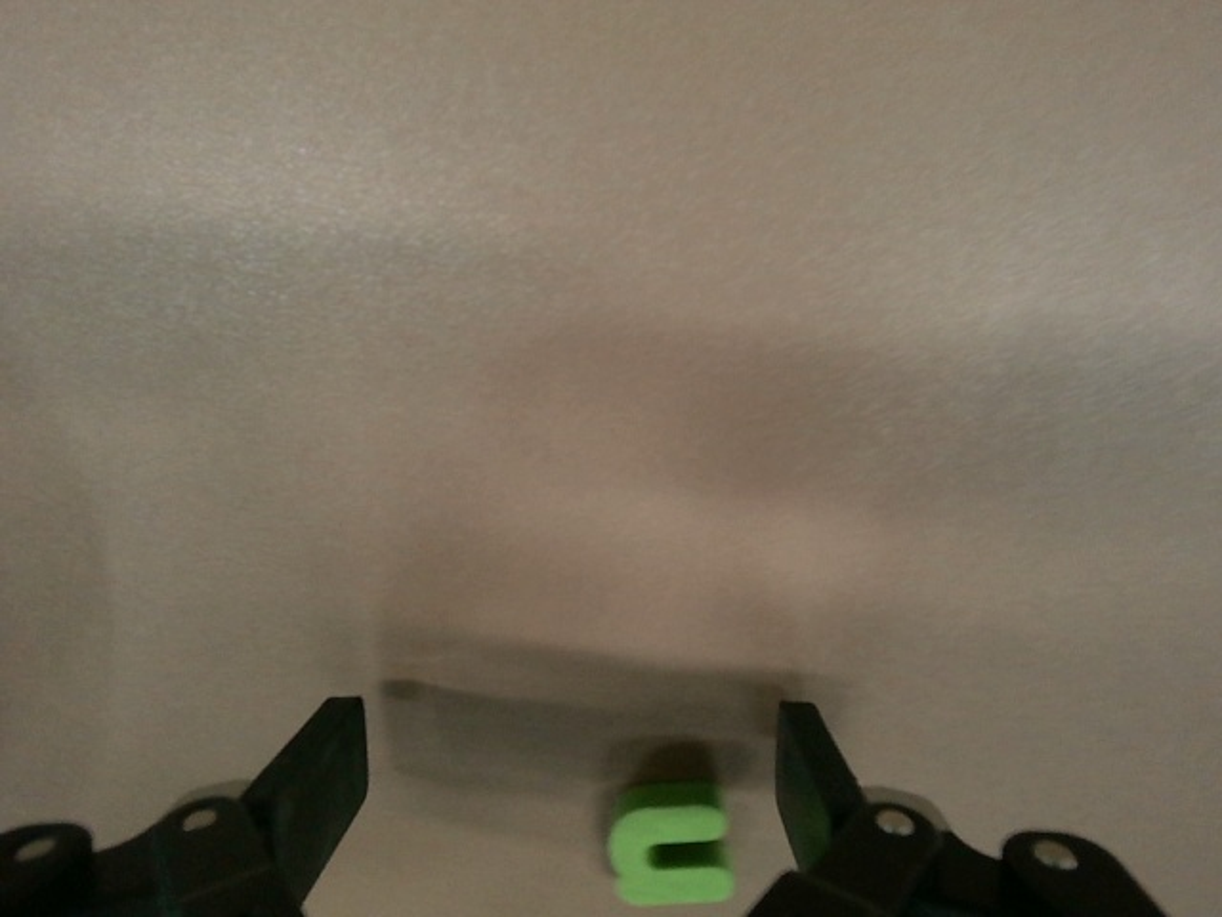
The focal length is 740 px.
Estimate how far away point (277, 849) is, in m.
0.11
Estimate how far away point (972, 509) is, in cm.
13.9
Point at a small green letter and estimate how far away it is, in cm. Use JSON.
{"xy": [663, 845], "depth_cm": 15.6}
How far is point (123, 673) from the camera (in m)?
0.16
